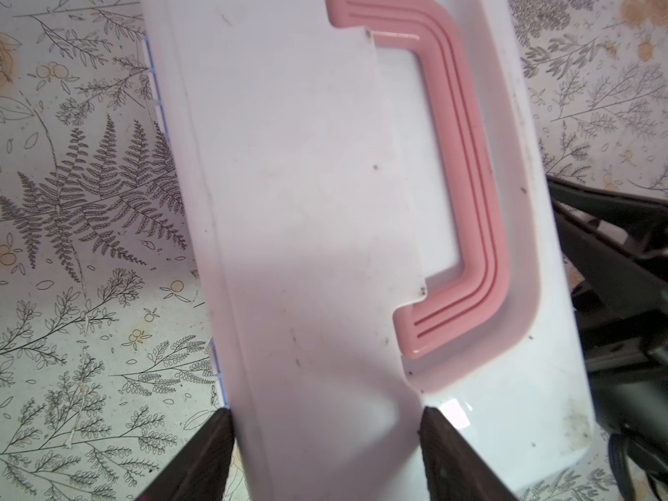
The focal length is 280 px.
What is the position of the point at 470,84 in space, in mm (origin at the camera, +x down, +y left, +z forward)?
(-58, -51, 109)

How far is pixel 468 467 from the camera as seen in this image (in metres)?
0.065

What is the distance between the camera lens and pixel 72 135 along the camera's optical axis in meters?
0.196

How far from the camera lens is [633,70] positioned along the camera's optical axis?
30.1cm

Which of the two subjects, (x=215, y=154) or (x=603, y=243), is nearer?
(x=215, y=154)

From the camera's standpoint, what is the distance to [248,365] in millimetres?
82

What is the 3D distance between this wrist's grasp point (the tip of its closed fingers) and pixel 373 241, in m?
0.059

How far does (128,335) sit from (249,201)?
176 mm

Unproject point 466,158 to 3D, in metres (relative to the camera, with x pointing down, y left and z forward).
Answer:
(-0.032, -0.050, 0.108)

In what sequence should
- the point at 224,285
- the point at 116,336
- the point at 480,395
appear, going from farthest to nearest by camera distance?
the point at 116,336
the point at 480,395
the point at 224,285

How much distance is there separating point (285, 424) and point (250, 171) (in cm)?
7.3

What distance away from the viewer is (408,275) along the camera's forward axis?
95 millimetres

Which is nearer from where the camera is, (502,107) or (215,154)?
(215,154)

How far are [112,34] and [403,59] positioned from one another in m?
0.224

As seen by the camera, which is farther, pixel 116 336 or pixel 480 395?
pixel 116 336

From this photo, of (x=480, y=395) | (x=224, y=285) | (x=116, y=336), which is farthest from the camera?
(x=116, y=336)

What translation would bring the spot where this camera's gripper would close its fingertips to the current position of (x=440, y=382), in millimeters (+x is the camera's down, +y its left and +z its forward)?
(-10, -42, 9)

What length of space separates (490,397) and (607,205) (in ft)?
0.356

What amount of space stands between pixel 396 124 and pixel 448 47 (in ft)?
0.108

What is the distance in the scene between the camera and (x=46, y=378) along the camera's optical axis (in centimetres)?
18.2

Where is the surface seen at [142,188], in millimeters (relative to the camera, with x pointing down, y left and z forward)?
(-42, 139, 202)

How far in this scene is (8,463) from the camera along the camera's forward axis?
17.4 cm

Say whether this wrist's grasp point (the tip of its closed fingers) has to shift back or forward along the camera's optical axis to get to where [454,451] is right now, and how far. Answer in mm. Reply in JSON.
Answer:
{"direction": "back", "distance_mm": 22}

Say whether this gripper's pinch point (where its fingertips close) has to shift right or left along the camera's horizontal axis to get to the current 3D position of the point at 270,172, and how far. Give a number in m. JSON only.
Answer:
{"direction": "left", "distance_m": 0.017}

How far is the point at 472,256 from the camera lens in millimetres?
109

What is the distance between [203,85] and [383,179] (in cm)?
6.1

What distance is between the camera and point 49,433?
18.0cm
